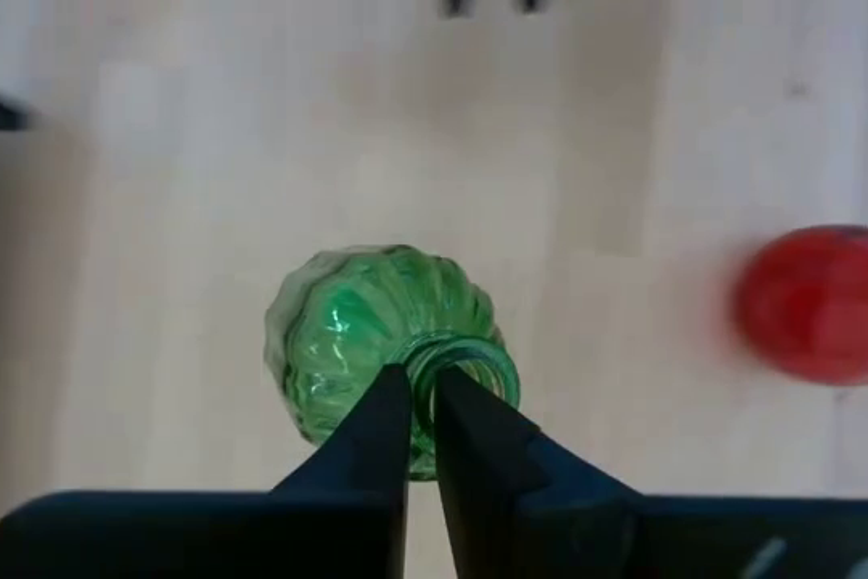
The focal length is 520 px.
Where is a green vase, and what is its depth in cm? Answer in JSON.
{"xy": [380, 306], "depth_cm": 11.6}
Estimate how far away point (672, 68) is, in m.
0.255
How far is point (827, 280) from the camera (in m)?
0.222
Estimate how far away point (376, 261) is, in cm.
12.1
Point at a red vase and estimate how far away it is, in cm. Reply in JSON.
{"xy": [804, 304], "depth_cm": 22.4}
